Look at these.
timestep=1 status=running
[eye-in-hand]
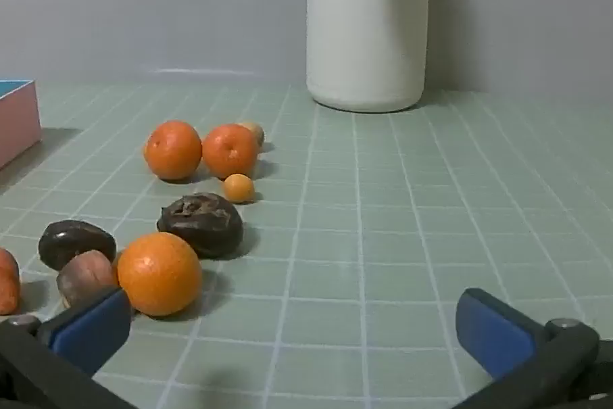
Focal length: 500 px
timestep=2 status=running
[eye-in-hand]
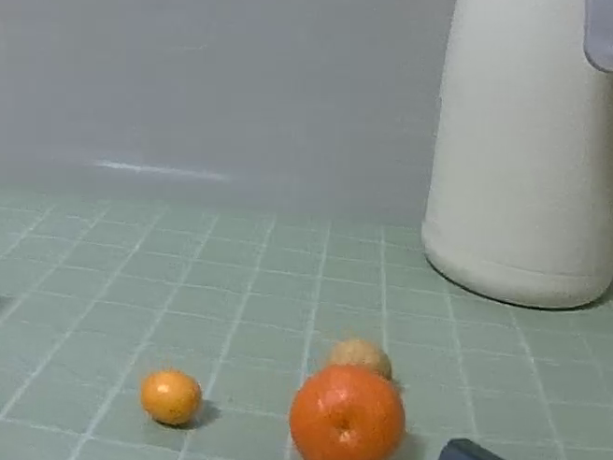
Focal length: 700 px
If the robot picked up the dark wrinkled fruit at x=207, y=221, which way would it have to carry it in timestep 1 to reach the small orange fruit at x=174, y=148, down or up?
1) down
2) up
2)
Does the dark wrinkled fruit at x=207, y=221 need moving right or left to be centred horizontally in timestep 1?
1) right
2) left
1)
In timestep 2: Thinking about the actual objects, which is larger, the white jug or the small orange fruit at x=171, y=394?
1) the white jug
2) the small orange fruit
1)
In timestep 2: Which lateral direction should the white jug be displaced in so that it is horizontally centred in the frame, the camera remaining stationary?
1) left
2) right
1)
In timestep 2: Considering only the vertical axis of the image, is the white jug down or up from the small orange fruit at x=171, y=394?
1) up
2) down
1)
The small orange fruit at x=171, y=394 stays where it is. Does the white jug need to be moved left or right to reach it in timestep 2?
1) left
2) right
1)
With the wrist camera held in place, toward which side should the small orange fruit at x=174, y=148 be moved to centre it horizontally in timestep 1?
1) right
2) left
1)
